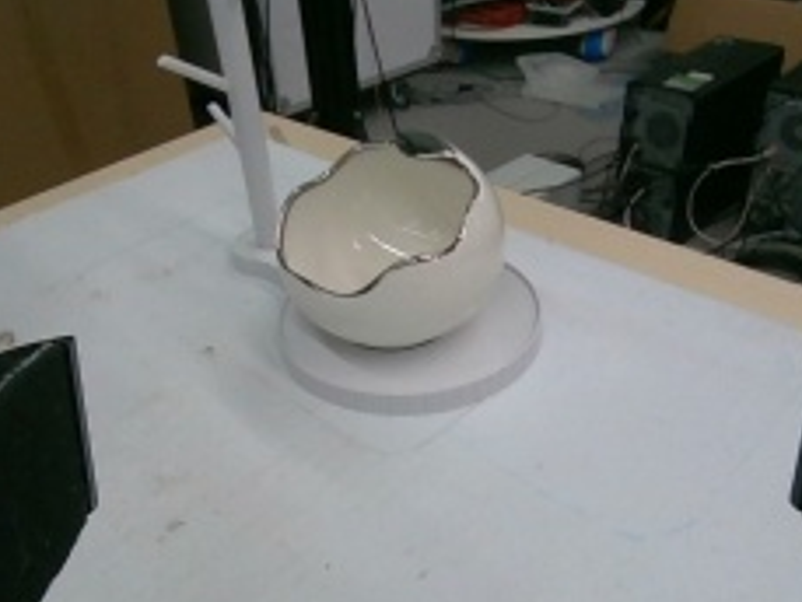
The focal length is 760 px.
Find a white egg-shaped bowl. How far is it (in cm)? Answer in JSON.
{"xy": [393, 222], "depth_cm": 48.7}
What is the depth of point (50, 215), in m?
0.69
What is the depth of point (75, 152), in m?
2.05
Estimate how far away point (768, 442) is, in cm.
38.5
